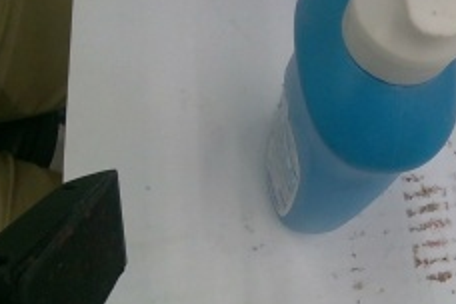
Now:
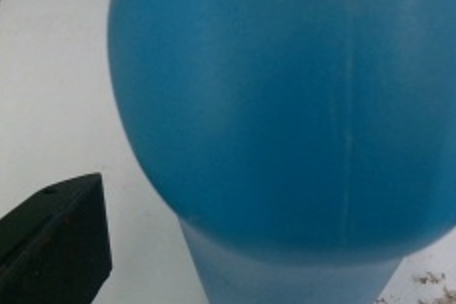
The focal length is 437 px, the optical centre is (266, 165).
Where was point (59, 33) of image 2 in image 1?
out of view
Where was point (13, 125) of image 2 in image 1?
[109, 55]
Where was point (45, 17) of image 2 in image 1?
out of view
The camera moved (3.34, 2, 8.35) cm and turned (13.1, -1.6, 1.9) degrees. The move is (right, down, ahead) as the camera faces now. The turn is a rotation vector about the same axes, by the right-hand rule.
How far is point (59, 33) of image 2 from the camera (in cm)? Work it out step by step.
Same point in image 1: out of view, so can't triangulate
Estimated depth ~ 26.6 cm
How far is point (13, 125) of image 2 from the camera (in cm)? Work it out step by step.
Same point in image 1: (109, 55)
Lens distortion: small
With the camera's turn undone = (109, 55) rotated by (-13.1, 1.6, -1.9) degrees = (125, 162)
Disparity in x = 125 - 13 = 112 px
Pixels from centre = 125 - 266 = -141 px
Depth = (focal length * move right - pixels from centre * move ahead) / disparity = (437 * 3.34 - (-141) * 8.35) / 112 = (1459.58 - (-1177.35)) / 112 = 2636.93 / 112 = 23.5 cm
